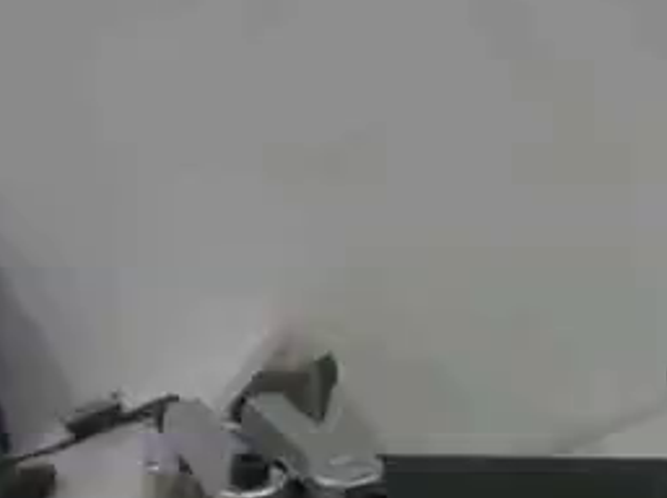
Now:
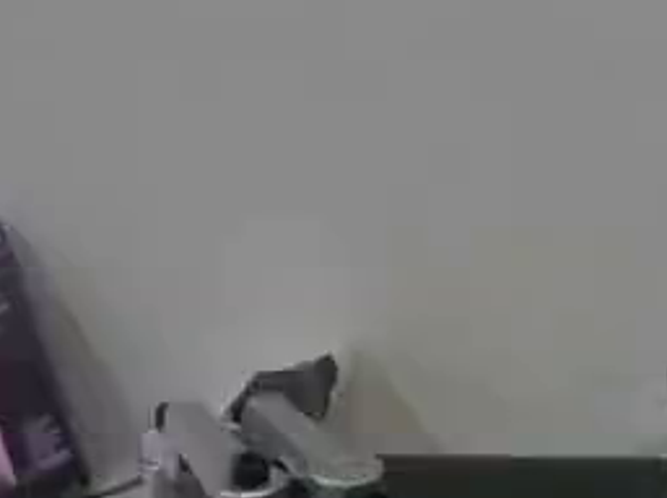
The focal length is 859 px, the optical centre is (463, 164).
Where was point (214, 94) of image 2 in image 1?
[158, 60]
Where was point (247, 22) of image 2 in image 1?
out of view
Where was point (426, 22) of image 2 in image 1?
out of view
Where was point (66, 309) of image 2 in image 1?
out of view
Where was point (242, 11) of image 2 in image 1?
out of view
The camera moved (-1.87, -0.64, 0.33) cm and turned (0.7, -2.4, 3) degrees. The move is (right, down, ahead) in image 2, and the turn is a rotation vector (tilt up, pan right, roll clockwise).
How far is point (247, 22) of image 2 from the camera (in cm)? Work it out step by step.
Same point in image 1: out of view, so can't triangulate
Depth by eye ≈ 72.2 cm
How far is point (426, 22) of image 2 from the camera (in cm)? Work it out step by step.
Same point in image 1: out of view, so can't triangulate
Depth by eye ≈ 69.6 cm
